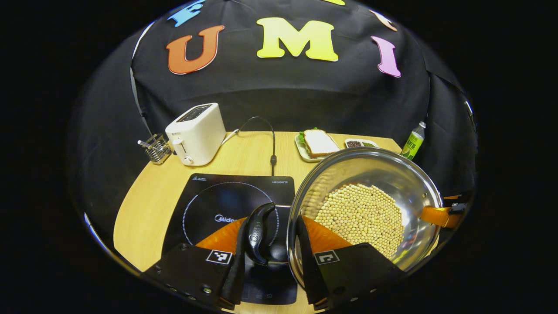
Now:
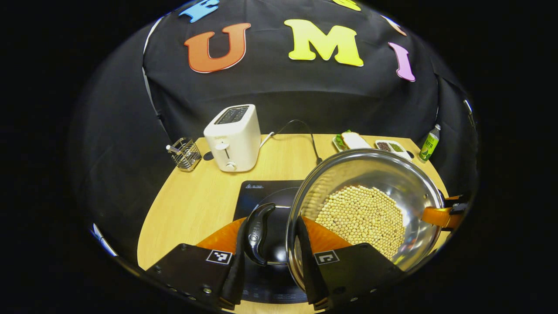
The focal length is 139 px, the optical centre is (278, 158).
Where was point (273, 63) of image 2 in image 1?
[242, 62]
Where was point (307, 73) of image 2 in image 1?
[277, 70]
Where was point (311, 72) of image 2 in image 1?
[280, 69]
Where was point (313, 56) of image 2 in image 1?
[282, 53]
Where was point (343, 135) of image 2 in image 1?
[306, 132]
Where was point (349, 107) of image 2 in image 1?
[321, 104]
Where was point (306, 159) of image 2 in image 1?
[262, 156]
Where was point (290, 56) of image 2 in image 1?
[258, 54]
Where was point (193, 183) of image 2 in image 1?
[162, 175]
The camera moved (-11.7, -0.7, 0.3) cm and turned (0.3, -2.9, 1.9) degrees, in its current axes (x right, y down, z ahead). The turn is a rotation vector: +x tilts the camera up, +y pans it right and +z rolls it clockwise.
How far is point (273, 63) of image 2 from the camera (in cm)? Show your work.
In image 1: (242, 62)
Lens distortion: too large to triangulate
Depth by eye ≈ 42.2 cm
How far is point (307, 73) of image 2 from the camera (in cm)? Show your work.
In image 1: (277, 70)
Lens distortion: too large to triangulate
Depth by eye ≈ 45.0 cm
